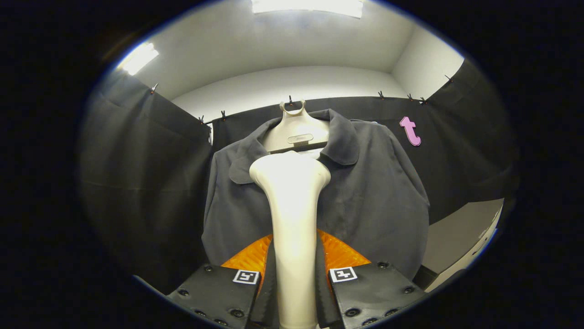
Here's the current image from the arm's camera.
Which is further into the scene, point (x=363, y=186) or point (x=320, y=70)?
Point (x=320, y=70) sits farther back.
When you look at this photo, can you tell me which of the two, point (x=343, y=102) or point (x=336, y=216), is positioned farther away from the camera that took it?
That would be point (x=343, y=102).
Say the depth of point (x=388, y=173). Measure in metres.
Roughly 0.250 meters from the viewpoint.
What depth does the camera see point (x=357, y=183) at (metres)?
I'd estimate 0.246 meters.
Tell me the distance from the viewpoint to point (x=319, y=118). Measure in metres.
I'd say 0.336 meters.
